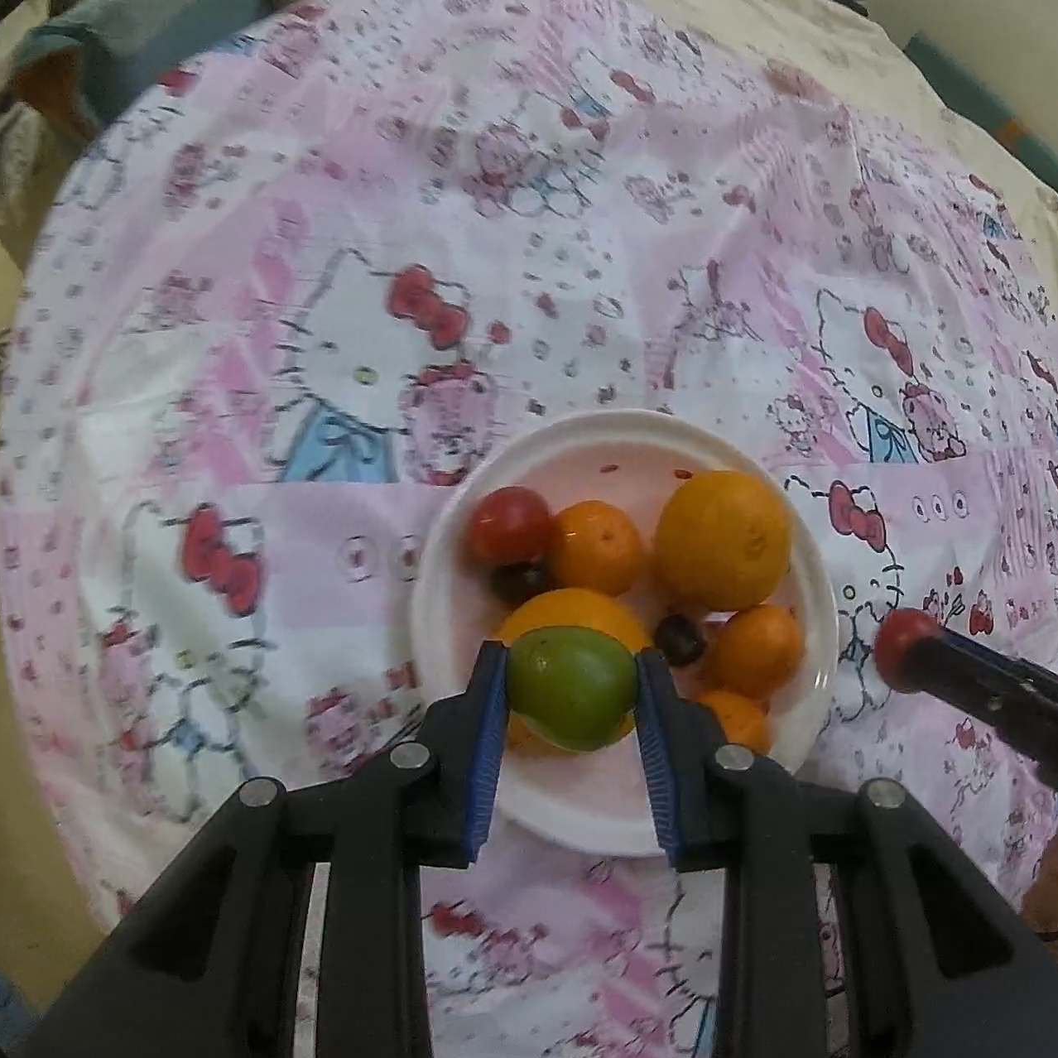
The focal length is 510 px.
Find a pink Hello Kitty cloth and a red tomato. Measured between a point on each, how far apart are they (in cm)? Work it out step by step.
Pink Hello Kitty cloth: at (375, 241), depth: about 23.6 cm
Red tomato: at (513, 521), depth: about 19.4 cm
Offset in the image plane: about 17.9 cm
Depth offset = 23.6 - 19.4 = 4.2 cm
Distance = sqrt(offset in the image plane^2 + depth offset^2) = sqrt(17.9^2 + 4.2^2) = 18.4 cm
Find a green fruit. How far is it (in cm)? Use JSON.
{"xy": [573, 685], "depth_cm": 10.3}
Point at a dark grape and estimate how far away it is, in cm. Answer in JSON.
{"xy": [679, 637], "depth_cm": 22.0}
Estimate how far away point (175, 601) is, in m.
0.162
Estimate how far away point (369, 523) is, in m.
0.202
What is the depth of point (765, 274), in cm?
31.0
